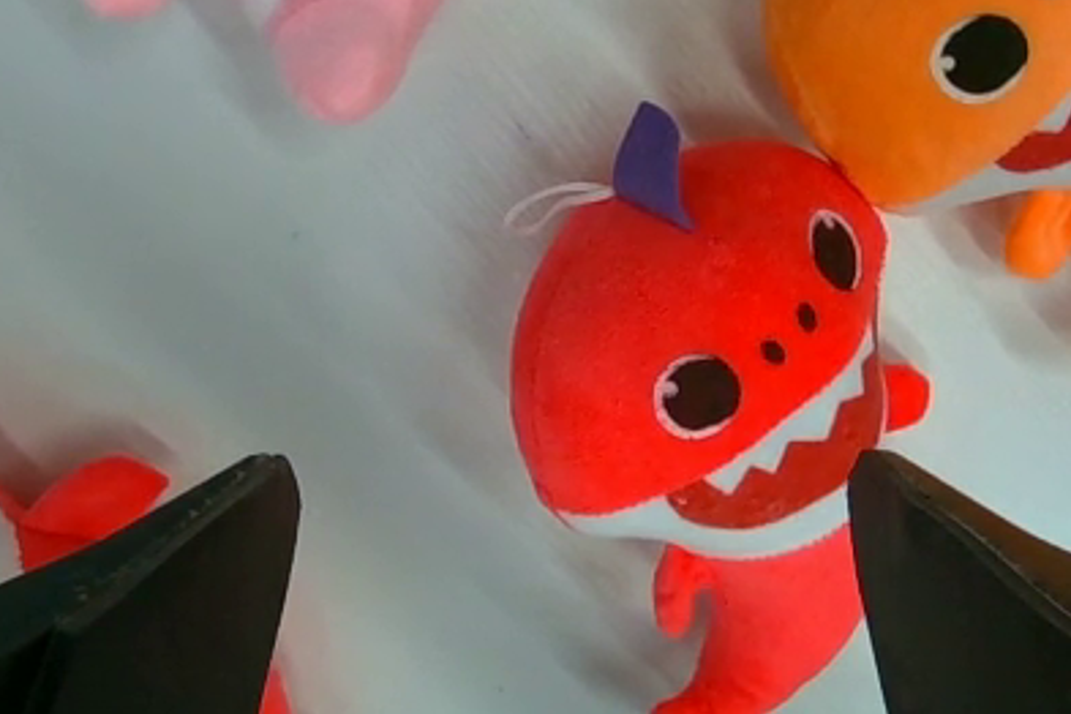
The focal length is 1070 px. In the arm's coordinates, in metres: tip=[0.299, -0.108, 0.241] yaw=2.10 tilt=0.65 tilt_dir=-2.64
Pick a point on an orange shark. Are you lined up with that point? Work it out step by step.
Orange shark: at (1004, 17)
Spot straight below the gripper: (567, 298)
Offset right in the picture ≈ 0.110 m
Offset up in the picture ≈ 0.073 m
Picture right, in the arm's axes = (cos(yaw), sin(yaw)) = (cos(2.10), sin(2.10)) = (-0.505, 0.863)
Picture up, in the arm's axes = (-sin(yaw), cos(yaw)) = (-0.863, -0.505)
Move = offset right · picture right + offset up · picture up = 0.110 · (-0.505, 0.863) + 0.073 · (-0.863, -0.505) = (-0.119, 0.058) m
New position = tip + move = (0.299, -0.108) + (-0.119, 0.058) = (0.180, -0.050) m
Length of the move = √((-0.119)² + 0.058²) = 0.132 m
Lined up (within 0.02 m)? 0.132 ≥ 0.02, so no
